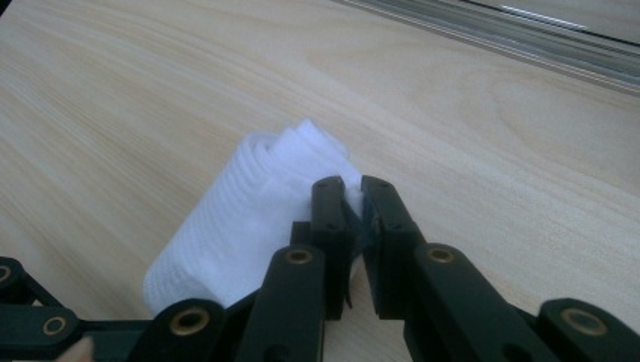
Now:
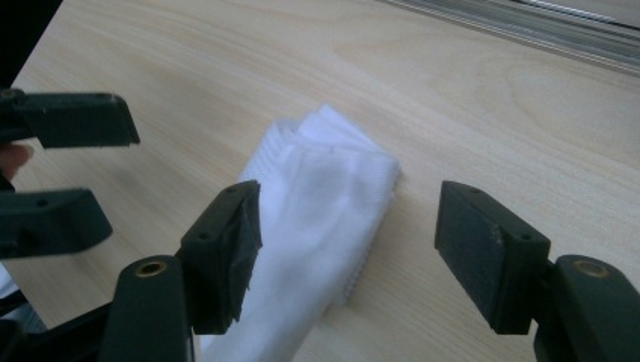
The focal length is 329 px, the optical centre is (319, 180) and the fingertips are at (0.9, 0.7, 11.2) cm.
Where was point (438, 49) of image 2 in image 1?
[418, 59]
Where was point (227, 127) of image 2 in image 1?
[188, 140]
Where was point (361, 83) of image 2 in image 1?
[335, 95]
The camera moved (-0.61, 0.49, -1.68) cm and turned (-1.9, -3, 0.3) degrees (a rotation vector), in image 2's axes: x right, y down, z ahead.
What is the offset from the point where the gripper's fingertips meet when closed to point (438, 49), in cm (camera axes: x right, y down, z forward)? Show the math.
In image 1: (418, 59)
Lens distortion: small
With the camera's turn undone = (418, 59) rotated by (1.9, 3, -0.3) degrees = (438, 44)
Parallax in y = 44 - 49 = -5 px, too small to triangulate
Depth ~ 16.1 cm
Right of the camera = (x - centre x) * depth / focal length = (438 - 319) * 16.1 / 329 = 5.8 cm
Down from the camera = (y - centre y) * depth / focal length = (49 - 180) * 16.1 / 329 = -6.4 cm
Offset = (right, down, depth) - fingertips = (5.8, -6.4, 16.1) - (0.9, 0.7, 11.2) = (4.9, -7.1, 4.9) cm
Between the fingers? no
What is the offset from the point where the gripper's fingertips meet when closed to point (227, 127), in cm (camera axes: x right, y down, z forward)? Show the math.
In image 1: (188, 140)
Lens distortion: small
With the camera's turn undone = (188, 140) rotated by (1.9, 3, -0.3) degrees = (207, 130)
Parallax in x = 207 - 227 = -20 px
Pixels from centre = 207 - 319 = -112 px
Depth = (focal length * move right - pixels from centre * move ahead) / parallax = (329 * (-0.61) - (-112) * (-1.68)) / (-20) = (-200.69 - 188.16) / (-20) = -388.85 / (-20) = 19.4 cm
Right of the camera = (x - centre x) * depth / focal length = (227 - 319) * 19.4 / 329 = -5.4 cm
Down from the camera = (y - centre y) * depth / focal length = (127 - 180) * 19.4 / 329 = -3.1 cm
Offset = (right, down, depth) - fingertips = (-5.4, -3.1, 19.4) - (0.9, 0.7, 11.2) = (-6.3, -3.8, 8.2) cm
Between the fingers? no
